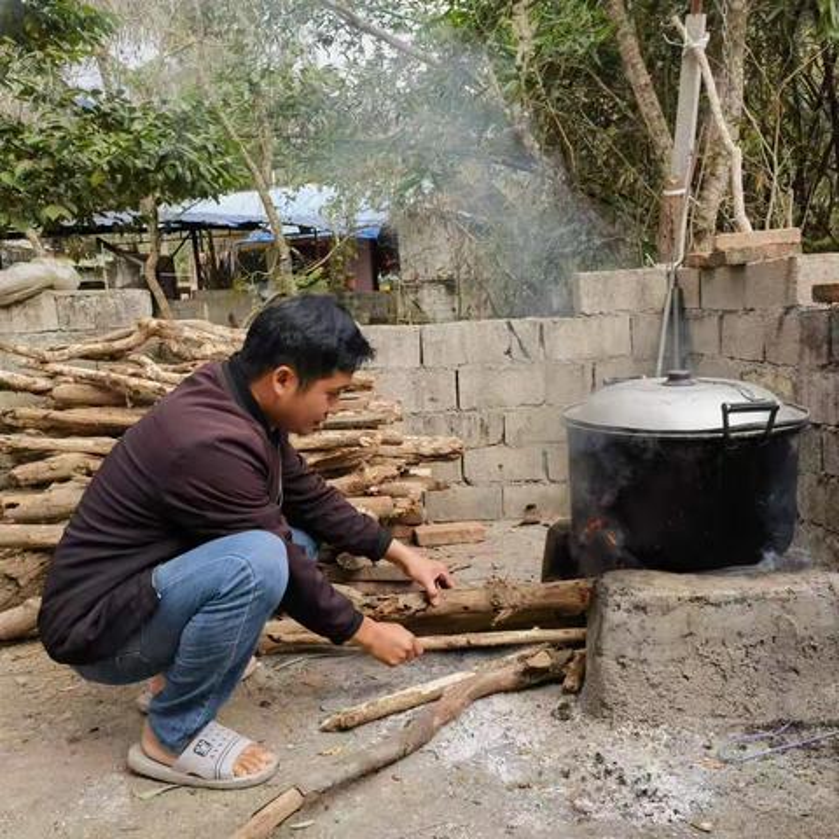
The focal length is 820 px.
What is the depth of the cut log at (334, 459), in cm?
457.4
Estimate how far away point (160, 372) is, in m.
4.58
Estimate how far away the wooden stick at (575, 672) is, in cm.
288.9
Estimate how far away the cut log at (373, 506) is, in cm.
443.8
